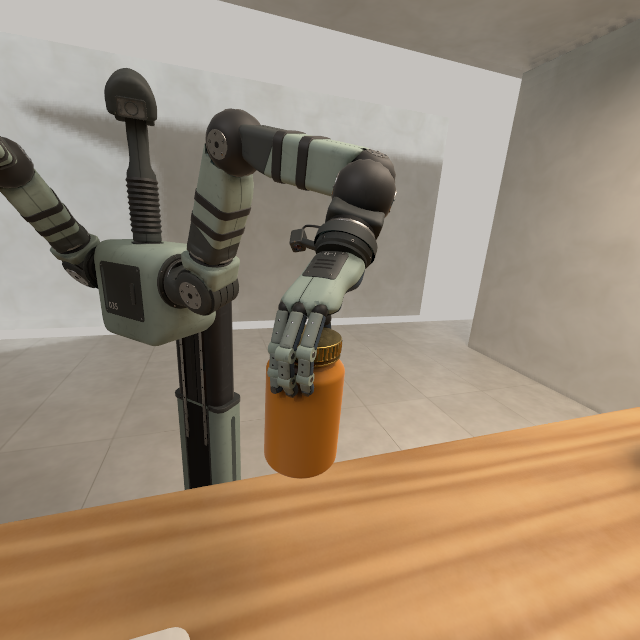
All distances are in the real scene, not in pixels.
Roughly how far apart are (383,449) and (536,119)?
11.381 ft

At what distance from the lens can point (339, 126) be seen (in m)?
4.240

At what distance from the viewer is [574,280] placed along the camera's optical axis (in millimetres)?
2866

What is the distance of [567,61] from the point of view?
112.51 inches

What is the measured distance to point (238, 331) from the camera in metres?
4.183

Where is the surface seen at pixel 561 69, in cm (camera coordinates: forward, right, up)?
(290.9, 220.0, 228.2)

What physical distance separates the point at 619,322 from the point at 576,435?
255.4cm

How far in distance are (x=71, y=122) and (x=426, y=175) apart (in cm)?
448.7

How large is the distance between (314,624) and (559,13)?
3867 millimetres

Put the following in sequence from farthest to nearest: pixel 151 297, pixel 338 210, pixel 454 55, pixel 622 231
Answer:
pixel 454 55 > pixel 622 231 > pixel 151 297 > pixel 338 210

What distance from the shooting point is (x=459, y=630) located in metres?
0.372

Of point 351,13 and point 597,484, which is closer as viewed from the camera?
point 597,484

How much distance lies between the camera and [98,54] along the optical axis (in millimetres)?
3323

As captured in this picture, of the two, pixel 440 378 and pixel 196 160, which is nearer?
pixel 440 378

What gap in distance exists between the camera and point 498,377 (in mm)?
3287

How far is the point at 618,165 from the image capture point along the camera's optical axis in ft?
8.289

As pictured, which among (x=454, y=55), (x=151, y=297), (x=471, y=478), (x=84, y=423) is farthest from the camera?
(x=454, y=55)

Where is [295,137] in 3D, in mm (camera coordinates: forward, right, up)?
(413, -32, 236)

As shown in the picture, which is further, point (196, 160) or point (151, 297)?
point (196, 160)

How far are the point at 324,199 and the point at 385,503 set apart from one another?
439.8 cm

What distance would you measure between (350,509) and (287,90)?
4661 millimetres

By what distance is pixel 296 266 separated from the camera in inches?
181.65

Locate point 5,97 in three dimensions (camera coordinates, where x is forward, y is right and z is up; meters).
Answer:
(3.207, -3.158, 2.234)
